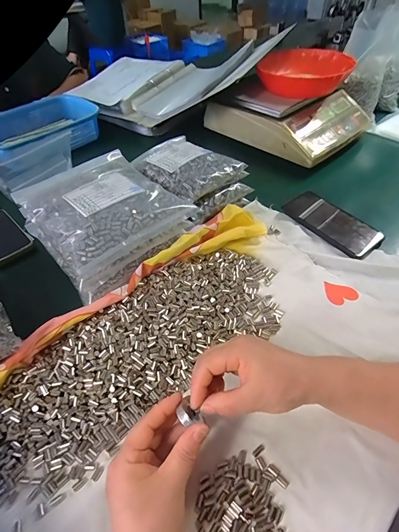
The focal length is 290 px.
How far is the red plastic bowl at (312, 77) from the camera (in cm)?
67.6
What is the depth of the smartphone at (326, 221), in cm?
50.9
